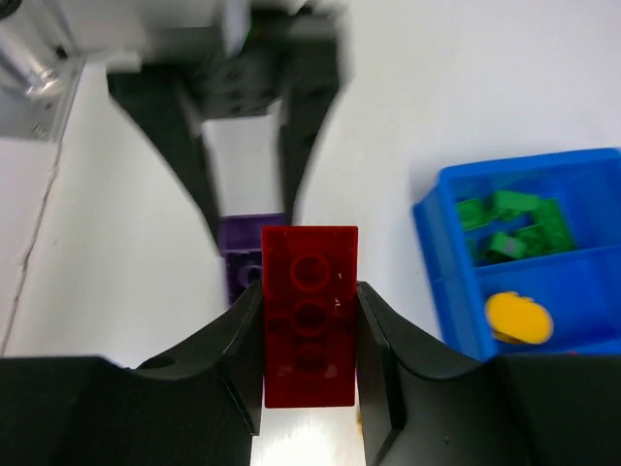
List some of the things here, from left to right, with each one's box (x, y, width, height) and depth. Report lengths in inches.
1. blue plastic bin: [413, 149, 208, 211], 15.9 in
2. green toy block: [457, 199, 32, 32], 15.9 in
3. green toy block: [485, 232, 42, 31], 14.7 in
4. yellow round block: [486, 291, 67, 54], 13.9 in
5. green toy block: [491, 190, 48, 31], 15.2 in
6. green toy block: [514, 224, 35, 33], 15.5 in
7. green toy block: [533, 199, 43, 54], 16.1 in

